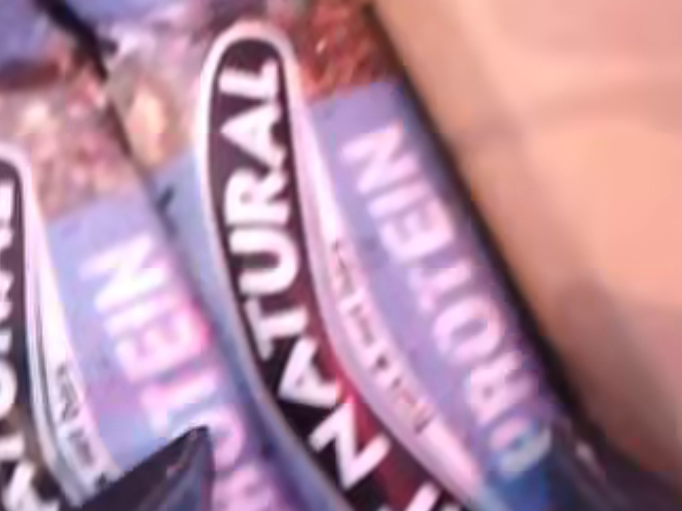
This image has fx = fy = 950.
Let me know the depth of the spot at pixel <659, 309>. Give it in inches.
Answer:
4.4 in
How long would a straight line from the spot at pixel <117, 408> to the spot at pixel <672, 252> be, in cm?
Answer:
7.7 cm
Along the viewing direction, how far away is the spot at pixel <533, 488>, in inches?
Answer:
5.2 in
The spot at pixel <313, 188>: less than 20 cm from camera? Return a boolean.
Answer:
True
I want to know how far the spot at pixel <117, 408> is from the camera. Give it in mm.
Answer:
135 mm
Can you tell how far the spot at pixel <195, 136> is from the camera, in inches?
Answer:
5.1 in
